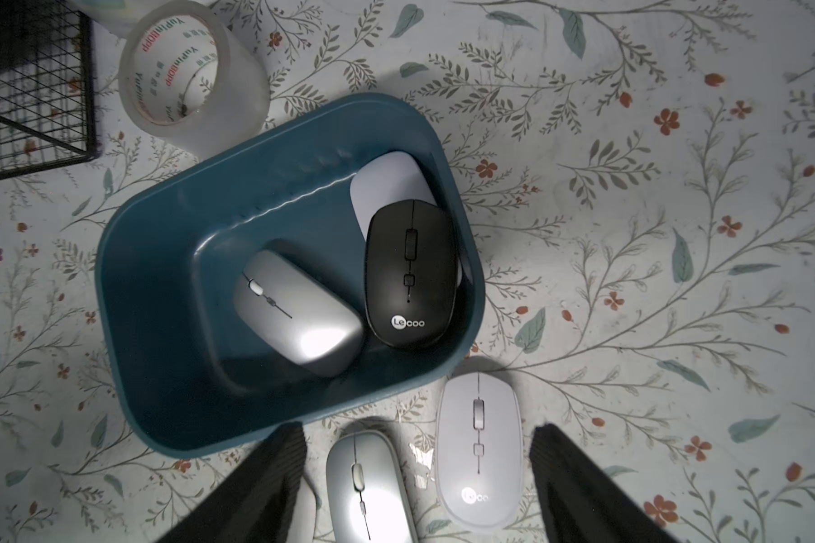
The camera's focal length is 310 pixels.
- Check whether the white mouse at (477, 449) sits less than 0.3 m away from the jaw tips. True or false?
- true
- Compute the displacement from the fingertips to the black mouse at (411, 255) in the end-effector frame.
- The move that takes the tool tip to the black mouse at (411, 255), in its own frame, is 0.008 m left, 0.013 m up and 0.101 m forward.
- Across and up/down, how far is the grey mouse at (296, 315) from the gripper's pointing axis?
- In the gripper frame, pointing the fingers straight at the grey mouse at (296, 315) calls for a shift of 0.092 m left and 0.041 m down.
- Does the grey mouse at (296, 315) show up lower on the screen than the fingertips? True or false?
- False.
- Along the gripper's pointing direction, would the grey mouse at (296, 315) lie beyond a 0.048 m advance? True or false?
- true
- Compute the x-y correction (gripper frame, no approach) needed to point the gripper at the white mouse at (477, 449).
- The in-plane displacement from the gripper axis to the white mouse at (477, 449) amounts to 0.036 m right and 0.102 m down.
